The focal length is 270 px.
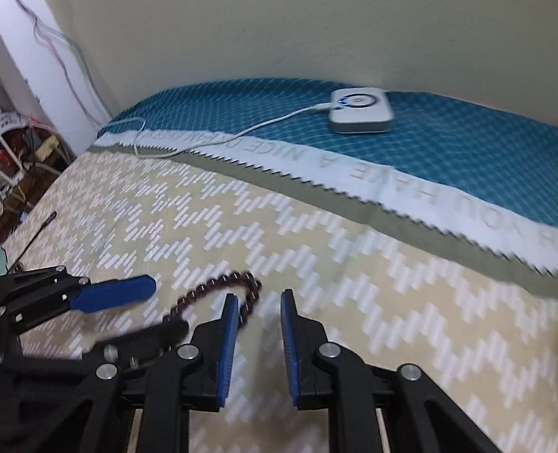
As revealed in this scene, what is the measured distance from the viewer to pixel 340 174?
0.638ft

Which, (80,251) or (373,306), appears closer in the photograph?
(373,306)

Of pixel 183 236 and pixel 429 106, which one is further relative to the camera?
pixel 429 106

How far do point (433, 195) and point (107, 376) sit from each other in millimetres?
198

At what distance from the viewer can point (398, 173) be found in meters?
0.181

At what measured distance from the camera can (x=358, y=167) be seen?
195 millimetres

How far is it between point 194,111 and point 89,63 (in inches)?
16.01

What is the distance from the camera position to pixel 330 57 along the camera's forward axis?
26.9 cm

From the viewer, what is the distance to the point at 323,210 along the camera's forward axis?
175 mm

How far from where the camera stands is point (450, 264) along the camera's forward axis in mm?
126

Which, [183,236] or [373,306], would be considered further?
[183,236]

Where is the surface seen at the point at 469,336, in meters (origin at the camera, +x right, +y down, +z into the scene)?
(0.095, 0.053, 0.098)

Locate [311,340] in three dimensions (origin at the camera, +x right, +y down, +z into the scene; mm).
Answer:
(12, 39, 86)

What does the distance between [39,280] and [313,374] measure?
17.2 centimetres

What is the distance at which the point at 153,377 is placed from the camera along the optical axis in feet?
0.200

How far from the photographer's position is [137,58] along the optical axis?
39.1cm

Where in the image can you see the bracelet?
(209,287)

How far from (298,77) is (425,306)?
12.13 inches
